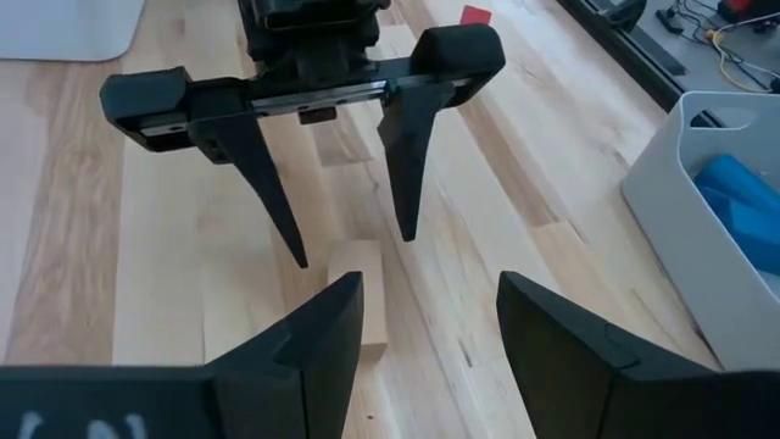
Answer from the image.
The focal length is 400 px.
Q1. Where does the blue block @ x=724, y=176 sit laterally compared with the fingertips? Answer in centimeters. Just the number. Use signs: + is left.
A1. -24.9

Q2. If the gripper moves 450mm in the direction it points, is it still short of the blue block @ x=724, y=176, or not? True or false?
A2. False.

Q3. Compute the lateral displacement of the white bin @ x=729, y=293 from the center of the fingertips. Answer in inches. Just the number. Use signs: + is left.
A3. -7.5

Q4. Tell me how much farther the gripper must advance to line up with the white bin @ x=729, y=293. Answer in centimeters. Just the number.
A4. 11.1

